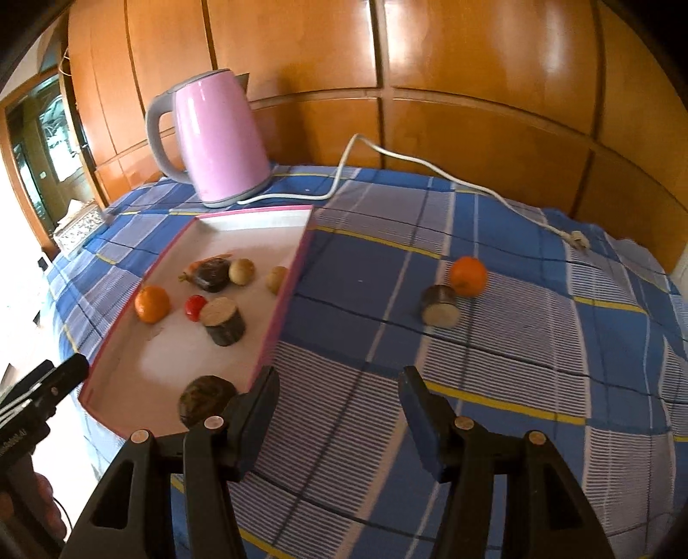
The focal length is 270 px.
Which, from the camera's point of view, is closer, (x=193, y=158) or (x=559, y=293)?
(x=559, y=293)

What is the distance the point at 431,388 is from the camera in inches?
6.86

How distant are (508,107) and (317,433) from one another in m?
0.486

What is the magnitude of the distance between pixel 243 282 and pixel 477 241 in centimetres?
26.9

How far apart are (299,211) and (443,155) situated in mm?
276

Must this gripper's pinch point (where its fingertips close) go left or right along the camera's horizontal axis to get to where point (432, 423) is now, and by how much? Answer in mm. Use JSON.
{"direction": "right", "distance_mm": 29}

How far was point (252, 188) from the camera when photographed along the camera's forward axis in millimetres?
394

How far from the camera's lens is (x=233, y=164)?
0.354 meters

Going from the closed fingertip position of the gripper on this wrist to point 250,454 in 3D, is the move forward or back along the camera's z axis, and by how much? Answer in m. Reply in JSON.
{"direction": "back", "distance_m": 0.059}

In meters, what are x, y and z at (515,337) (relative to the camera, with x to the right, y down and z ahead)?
(0.157, 0.034, 0.195)

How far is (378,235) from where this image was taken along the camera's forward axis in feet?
0.983

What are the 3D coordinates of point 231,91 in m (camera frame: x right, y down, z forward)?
(-0.161, -0.316, 0.285)

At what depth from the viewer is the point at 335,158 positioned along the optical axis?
0.462 m

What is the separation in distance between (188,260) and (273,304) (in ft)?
0.518

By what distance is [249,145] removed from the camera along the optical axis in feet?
1.160

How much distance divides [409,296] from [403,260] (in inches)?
2.00

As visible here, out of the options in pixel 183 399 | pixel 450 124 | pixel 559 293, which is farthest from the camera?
pixel 450 124

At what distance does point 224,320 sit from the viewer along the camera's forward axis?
0.190 m

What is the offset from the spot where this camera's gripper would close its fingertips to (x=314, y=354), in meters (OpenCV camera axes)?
(-0.020, 0.006, 0.073)

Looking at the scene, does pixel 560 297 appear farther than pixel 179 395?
Yes

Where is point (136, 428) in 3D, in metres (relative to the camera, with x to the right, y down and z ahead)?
(-0.168, 0.108, 0.154)

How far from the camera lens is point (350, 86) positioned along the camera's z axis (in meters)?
0.343

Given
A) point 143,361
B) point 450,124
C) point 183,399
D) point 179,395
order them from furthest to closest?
1. point 450,124
2. point 143,361
3. point 179,395
4. point 183,399

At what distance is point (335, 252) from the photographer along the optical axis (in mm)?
283

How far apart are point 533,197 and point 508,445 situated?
46.3 centimetres

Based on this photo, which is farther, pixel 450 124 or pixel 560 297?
pixel 450 124

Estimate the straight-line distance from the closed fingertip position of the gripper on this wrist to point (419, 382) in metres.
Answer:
0.044
